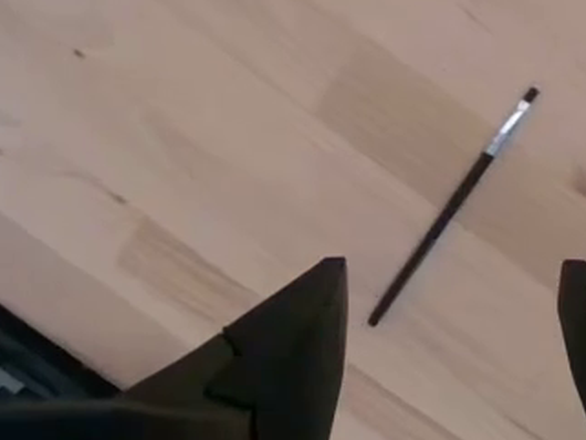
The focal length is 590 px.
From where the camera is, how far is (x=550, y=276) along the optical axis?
0.911 ft

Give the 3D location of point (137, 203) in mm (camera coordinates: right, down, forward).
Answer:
(-78, -9, 328)

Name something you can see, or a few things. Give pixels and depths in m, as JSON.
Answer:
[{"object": "brush", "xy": [453, 207], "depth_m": 0.282}]

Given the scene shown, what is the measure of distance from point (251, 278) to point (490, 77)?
15.9 cm

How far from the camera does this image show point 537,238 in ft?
0.90

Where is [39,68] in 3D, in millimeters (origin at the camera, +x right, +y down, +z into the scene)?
(-126, -78, 324)

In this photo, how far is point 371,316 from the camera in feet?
1.00

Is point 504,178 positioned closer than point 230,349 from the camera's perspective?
No

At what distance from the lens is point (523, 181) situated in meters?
0.27

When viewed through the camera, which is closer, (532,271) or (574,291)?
(574,291)

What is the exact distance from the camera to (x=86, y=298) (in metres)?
0.35

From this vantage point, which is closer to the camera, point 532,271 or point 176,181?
point 532,271

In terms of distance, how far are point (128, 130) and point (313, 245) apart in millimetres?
111

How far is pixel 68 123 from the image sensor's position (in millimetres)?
327

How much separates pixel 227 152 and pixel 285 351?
0.797ft

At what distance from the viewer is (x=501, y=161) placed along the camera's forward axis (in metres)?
0.27

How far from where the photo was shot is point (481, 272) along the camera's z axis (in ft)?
0.94

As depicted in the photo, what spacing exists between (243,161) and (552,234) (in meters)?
0.16
